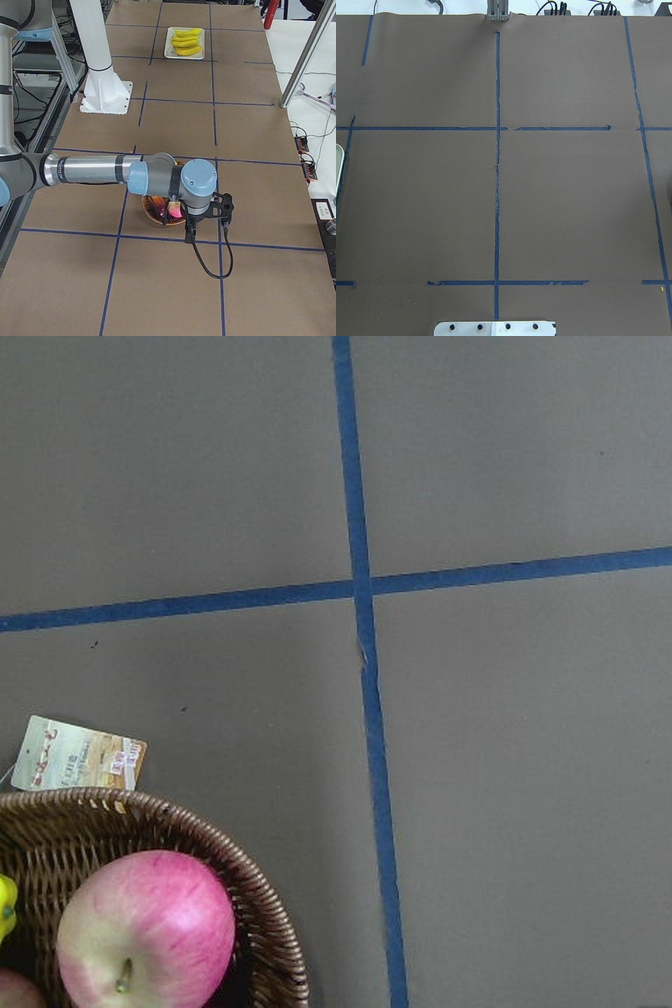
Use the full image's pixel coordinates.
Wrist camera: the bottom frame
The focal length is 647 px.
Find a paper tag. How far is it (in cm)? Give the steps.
Location: (78, 755)
Edge pixels: (19, 750), (138, 779)
Apparent span = √((138 − 19)² + (779 − 750)²) = 122 px
Physical span ≈ 7.2 cm
Distance from the camera = focal length × physical span ÷ apparent span = 647 × 7.2 ÷ 122 = 38.2 cm
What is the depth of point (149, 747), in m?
0.38
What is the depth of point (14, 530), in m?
0.38
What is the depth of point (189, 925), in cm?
29.8
